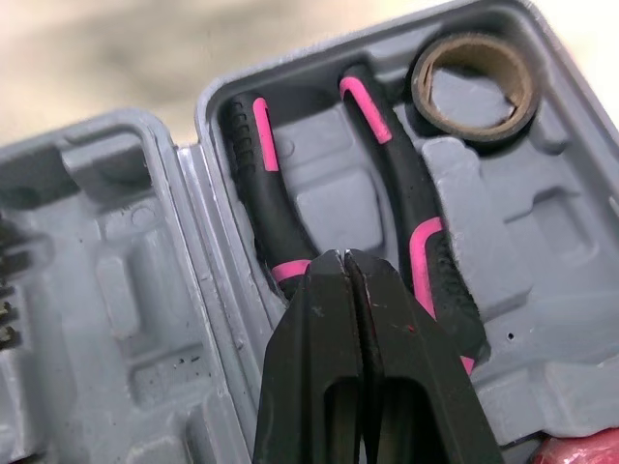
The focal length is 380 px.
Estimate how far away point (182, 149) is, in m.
0.108
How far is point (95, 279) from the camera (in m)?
0.111
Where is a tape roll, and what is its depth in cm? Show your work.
Location: (471, 85)
Opposite edges: (419, 59), (532, 115)
Span in the image = √((532 − 419)² + (115 − 59)²) = 126 px
True span ≈ 3.8 cm
Distance from the camera = focal length × true span ÷ span in the image = 380 × 3.8 ÷ 126 = 11.5 cm
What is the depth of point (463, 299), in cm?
9.9
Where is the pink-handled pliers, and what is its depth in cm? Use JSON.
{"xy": [401, 204], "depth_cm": 11.0}
